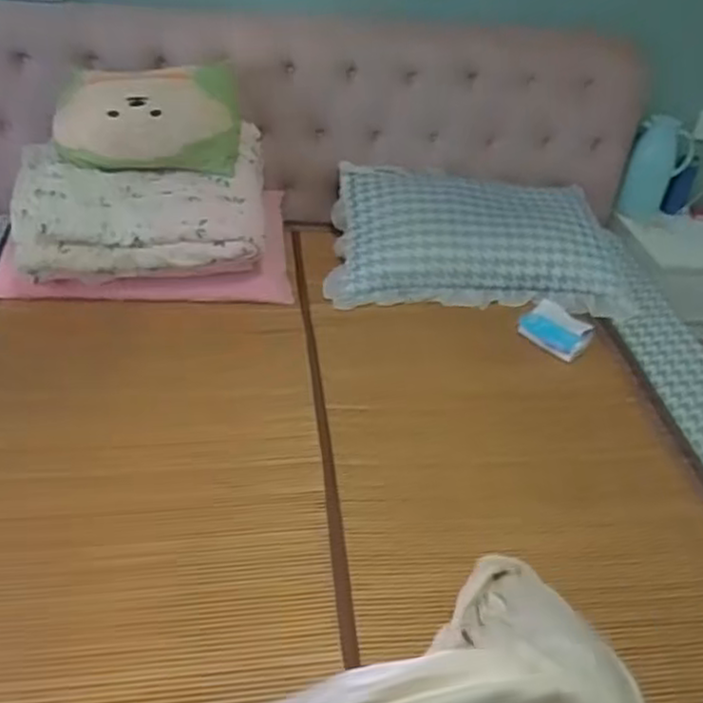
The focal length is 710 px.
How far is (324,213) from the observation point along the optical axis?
205.0 cm

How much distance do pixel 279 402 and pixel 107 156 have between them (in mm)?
711

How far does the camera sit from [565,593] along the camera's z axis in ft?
4.19

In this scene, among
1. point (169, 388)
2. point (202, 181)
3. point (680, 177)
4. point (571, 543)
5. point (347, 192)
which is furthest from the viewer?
point (680, 177)

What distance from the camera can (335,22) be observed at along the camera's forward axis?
181.9 centimetres

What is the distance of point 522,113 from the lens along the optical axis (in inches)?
80.48

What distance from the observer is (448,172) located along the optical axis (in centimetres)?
206.0

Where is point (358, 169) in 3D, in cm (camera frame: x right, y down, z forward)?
(2.0, -50.9, 197.9)

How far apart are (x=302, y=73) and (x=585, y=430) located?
116.9 centimetres

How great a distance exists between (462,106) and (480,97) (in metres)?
0.06

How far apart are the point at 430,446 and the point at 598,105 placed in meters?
1.22

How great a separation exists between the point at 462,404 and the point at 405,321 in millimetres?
292

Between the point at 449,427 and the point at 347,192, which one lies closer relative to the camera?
the point at 449,427

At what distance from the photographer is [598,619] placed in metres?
1.24

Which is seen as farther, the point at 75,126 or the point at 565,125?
the point at 565,125

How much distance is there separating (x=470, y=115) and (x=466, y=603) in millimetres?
1425

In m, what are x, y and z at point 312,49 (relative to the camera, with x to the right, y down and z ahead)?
(-0.103, -0.790, 1.854)

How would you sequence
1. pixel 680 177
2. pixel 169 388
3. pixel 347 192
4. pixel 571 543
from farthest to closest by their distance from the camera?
pixel 680 177, pixel 347 192, pixel 169 388, pixel 571 543

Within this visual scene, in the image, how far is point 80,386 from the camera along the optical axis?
145.3 centimetres

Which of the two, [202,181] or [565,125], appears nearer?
[202,181]

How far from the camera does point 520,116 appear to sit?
204.7 cm

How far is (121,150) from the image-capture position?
1.63 meters

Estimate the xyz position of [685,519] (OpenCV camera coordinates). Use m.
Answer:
(0.628, 0.315, 1.331)
